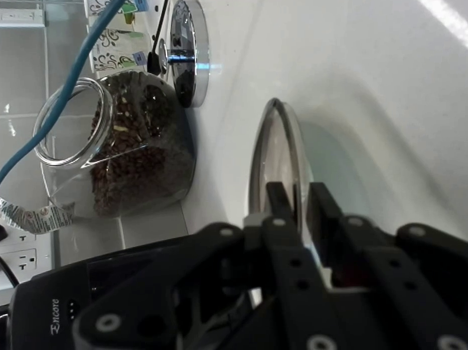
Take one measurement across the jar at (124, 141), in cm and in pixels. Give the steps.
Physical size ~ 19.4 cm
Edges: (39, 158), (189, 129)
Apparent size = sqrt((189 - 39)**2 + (158 - 129)**2) = 153 px
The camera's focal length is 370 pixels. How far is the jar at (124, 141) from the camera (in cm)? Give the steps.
Depth = focal length * physical size / apparent size = 370 * 19.4 / 153 = 46.9 cm
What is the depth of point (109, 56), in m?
0.71
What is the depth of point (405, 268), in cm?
9.6
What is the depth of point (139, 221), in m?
0.60
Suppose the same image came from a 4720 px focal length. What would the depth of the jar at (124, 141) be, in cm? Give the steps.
Depth = focal length * physical size / apparent size = 4720 * 19.4 / 153 = 598.5 cm
